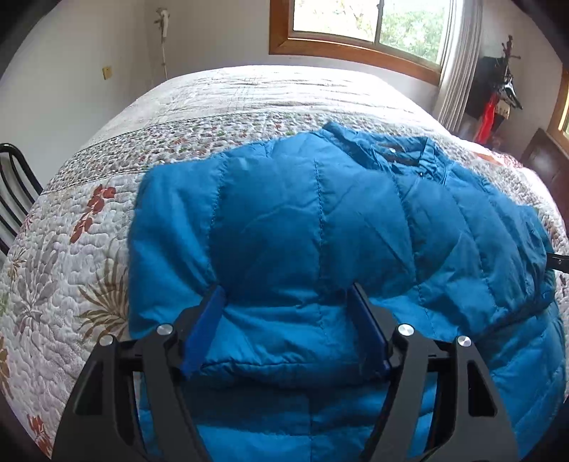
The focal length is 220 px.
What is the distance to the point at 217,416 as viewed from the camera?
8.5cm

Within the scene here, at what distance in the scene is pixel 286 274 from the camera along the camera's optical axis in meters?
0.115

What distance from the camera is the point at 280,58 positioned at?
120.6 centimetres

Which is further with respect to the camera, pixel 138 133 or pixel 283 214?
pixel 138 133

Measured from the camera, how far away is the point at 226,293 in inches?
4.49

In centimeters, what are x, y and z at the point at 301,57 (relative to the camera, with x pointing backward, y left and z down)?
(-120.3, -11.2, -128.1)

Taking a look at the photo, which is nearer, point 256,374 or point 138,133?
point 256,374

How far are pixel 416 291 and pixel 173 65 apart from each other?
1.842 m

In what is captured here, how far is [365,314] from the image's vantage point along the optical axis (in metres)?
0.087

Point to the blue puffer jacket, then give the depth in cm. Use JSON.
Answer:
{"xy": [320, 220], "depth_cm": 12.3}

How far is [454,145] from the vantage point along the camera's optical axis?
0.331 m

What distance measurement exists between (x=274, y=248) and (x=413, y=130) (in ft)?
1.312

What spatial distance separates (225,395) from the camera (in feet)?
0.301

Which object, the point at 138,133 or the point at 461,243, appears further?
the point at 138,133

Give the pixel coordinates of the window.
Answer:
(370, 25)

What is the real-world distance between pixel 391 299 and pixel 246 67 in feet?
3.193

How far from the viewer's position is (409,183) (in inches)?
5.70

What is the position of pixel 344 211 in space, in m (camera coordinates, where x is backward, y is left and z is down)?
(-0.126, -0.034, -0.013)
